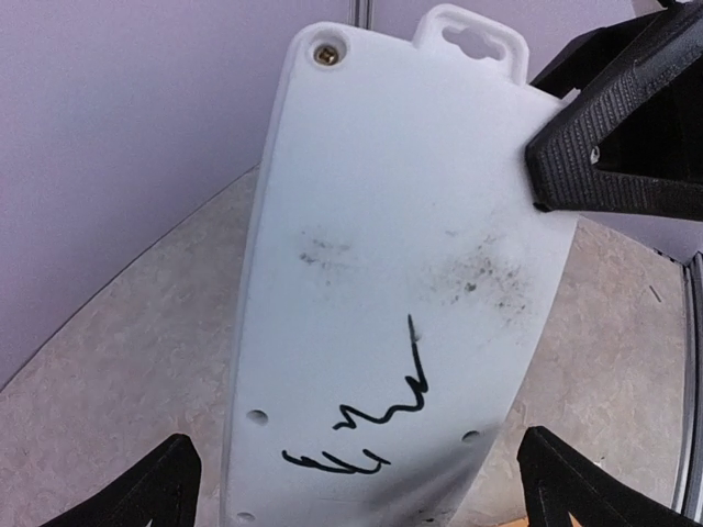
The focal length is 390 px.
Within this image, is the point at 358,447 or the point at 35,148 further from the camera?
the point at 35,148

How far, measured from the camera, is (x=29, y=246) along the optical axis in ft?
1.01

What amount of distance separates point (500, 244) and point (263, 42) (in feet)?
1.72

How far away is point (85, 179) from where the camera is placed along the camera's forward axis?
1.130ft

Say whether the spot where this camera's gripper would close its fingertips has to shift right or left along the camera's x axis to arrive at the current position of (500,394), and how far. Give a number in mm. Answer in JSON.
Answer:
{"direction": "right", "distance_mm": 39}

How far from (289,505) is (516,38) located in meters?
0.14

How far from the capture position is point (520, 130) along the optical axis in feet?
0.26

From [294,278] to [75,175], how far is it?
0.39m

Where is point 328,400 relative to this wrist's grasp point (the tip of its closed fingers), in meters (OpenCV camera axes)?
(-0.007, -0.017, -0.002)

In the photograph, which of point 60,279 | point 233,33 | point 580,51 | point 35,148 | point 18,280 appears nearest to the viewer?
point 580,51

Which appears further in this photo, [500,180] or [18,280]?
[18,280]

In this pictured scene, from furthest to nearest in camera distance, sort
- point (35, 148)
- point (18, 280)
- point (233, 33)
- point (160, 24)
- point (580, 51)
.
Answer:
1. point (233, 33)
2. point (160, 24)
3. point (18, 280)
4. point (35, 148)
5. point (580, 51)

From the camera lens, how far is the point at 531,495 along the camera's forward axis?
3.29 inches

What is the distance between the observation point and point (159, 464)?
75 mm

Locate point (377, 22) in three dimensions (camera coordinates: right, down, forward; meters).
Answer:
(0.046, -0.450, 0.626)

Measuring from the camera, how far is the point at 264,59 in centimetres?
49.8

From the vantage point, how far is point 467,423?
0.10 m

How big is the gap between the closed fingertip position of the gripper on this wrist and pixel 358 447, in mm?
3

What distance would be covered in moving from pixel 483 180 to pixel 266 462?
9.2 centimetres

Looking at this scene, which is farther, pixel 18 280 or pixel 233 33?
pixel 233 33

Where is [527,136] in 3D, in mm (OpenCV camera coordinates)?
(40, -29, 80)

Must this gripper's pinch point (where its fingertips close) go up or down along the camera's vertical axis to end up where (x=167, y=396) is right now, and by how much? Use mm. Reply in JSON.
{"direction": "down", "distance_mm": 80}

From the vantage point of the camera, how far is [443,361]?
3.64 inches

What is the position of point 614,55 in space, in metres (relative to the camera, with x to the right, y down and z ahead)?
(0.092, -0.073, 0.100)

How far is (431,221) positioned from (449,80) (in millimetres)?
32

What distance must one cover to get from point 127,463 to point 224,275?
0.24m

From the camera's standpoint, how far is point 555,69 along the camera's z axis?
0.335ft
